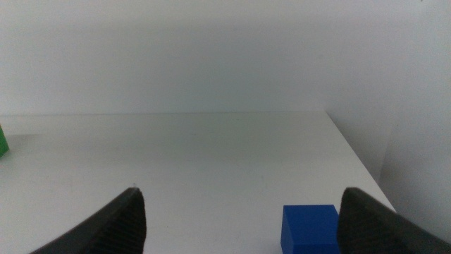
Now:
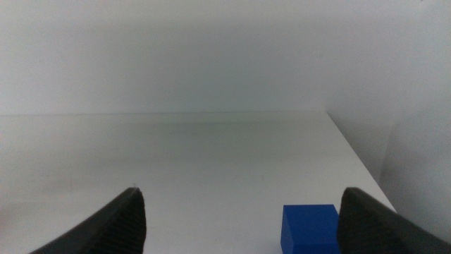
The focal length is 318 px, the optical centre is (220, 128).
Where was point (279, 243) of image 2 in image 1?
[279, 243]
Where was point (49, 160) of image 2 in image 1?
[50, 160]
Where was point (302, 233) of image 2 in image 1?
[302, 234]
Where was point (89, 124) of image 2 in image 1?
[90, 124]
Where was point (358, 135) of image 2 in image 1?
[358, 135]
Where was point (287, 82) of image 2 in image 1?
[287, 83]
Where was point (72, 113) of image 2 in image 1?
[72, 113]
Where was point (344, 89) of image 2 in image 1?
[344, 89]
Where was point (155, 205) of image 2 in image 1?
[155, 205]
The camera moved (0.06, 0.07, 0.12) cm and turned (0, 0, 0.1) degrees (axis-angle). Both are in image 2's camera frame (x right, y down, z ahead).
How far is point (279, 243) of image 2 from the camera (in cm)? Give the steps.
In image 1: (279, 243)
Lens distortion: small
With the camera's turn undone = (279, 243) rotated by (0, 0, -0.1) degrees = (279, 243)
Disparity in x = 279 − 279 = 0 px, too small to triangulate
Depth by eye ≈ 34.1 cm
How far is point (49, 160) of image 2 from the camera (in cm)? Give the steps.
In image 1: (50, 160)
Lens distortion: small
With the camera's turn undone = (50, 160) rotated by (0, 0, -0.1) degrees = (50, 160)
Disparity in x = 50 − 49 = 1 px, too small to triangulate
Depth by eye ≈ 50.0 cm
